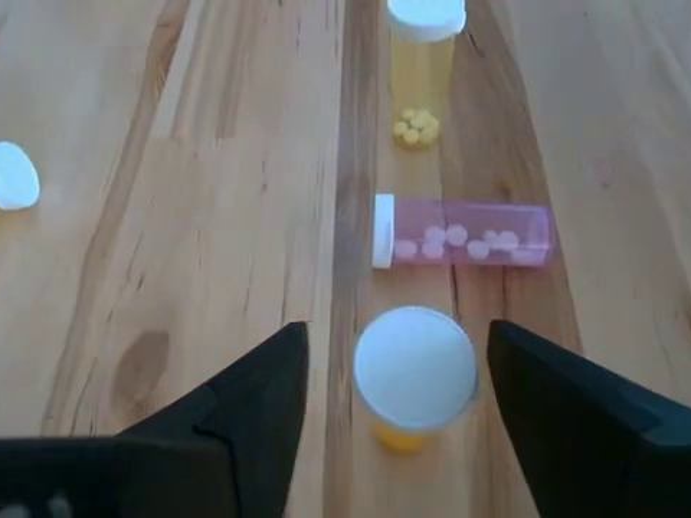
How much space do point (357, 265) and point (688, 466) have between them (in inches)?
5.23

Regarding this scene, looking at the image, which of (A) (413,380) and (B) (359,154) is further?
(B) (359,154)

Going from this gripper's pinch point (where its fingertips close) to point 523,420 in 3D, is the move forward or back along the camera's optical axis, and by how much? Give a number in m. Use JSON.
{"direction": "back", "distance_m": 0.021}

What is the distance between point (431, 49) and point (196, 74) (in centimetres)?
12.9

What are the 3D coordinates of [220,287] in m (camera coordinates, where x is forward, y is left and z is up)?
(0.175, 0.046, -0.010)

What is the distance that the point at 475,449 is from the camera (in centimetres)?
14.3

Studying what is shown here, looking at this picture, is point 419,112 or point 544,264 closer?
point 544,264

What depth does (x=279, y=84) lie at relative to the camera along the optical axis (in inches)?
8.93

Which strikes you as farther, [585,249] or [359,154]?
[359,154]

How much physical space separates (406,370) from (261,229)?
109 millimetres

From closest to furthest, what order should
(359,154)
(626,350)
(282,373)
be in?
(282,373) → (626,350) → (359,154)

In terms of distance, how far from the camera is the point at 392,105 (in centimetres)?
20.1

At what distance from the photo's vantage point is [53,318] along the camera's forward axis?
17.3cm

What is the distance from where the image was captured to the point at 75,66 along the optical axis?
9.52 inches

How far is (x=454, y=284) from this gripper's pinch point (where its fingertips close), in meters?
0.067

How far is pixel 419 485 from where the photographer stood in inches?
5.47

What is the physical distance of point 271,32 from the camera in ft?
0.808

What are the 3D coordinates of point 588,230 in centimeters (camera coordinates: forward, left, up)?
(17.7, -9.4, 1.1)

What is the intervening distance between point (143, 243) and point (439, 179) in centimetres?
12.2

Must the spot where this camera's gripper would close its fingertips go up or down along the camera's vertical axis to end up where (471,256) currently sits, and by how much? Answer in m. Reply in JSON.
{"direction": "up", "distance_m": 0.019}

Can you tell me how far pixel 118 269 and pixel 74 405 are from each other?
51 mm

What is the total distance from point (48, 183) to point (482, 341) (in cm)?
19.2

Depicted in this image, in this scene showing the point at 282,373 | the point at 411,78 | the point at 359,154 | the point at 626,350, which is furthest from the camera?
the point at 359,154

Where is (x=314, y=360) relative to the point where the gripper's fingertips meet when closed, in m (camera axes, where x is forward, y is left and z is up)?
(0.051, 0.025, -0.016)

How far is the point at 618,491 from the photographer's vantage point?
6.0cm

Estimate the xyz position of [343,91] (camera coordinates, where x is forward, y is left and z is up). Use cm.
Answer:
(22.1, 0.1, 8.0)

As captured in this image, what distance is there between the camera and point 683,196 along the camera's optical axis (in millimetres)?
181
